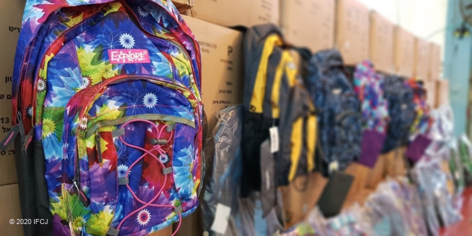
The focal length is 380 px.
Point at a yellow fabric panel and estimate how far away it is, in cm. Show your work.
Position in the image: (263, 73)
Edges: (253, 112), (273, 34)
Size in pixels = √((273 - 253)² + (112 - 34)²) = 81 px
Physical size ≈ 20.9 cm
Distance from the camera = focal length × physical size / size in pixels = 380 × 20.9 / 81 = 98.0 cm
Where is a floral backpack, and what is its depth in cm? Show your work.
Position in the image: (371, 111)
Edges: (367, 60), (374, 165)
Size in pixels = √((374 - 367)² + (165 - 60)²) = 105 px
Physical size ≈ 44.0 cm
Distance from the camera = focal length × physical size / size in pixels = 380 × 44.0 / 105 = 159.2 cm
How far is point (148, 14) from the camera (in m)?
0.743
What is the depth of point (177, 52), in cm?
75.1
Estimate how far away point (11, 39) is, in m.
0.706
